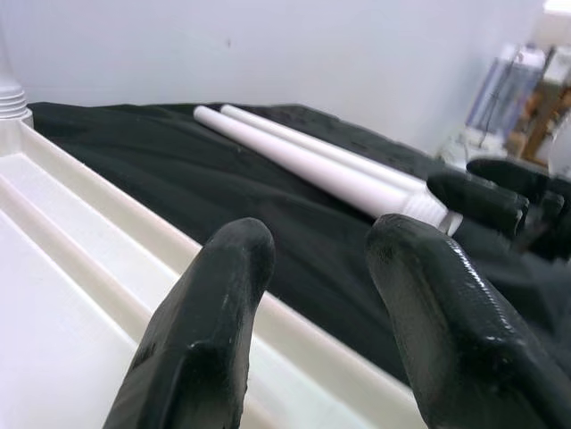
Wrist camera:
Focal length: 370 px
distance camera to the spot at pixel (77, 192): 10.6 inches
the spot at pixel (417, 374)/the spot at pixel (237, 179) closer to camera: the spot at pixel (417, 374)
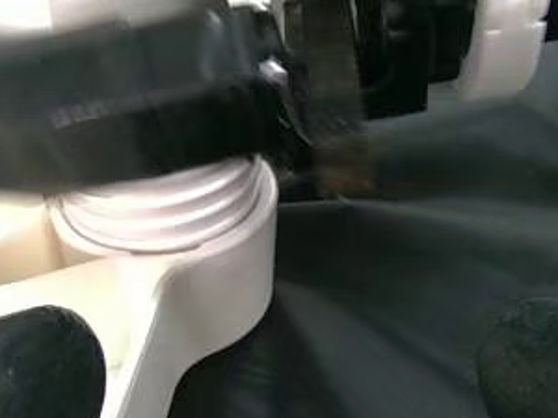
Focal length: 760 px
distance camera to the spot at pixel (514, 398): 3.6 inches
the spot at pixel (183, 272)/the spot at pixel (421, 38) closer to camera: the spot at pixel (421, 38)
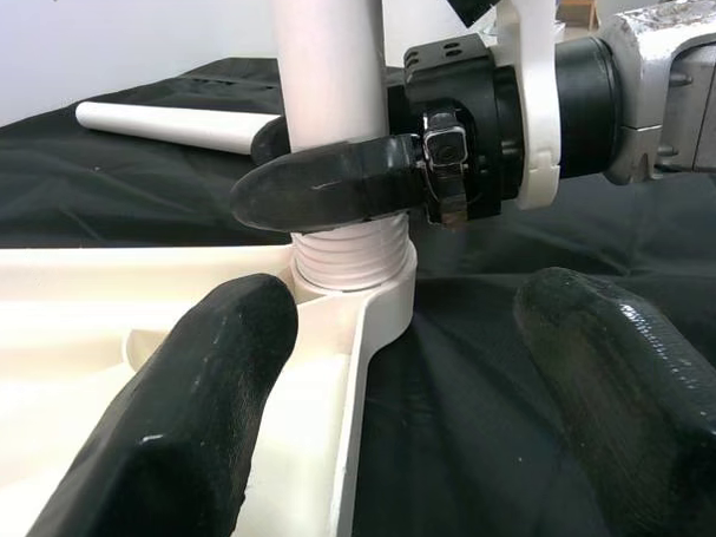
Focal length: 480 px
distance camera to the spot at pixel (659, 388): 2.4 inches
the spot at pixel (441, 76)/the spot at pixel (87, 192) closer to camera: the spot at pixel (441, 76)
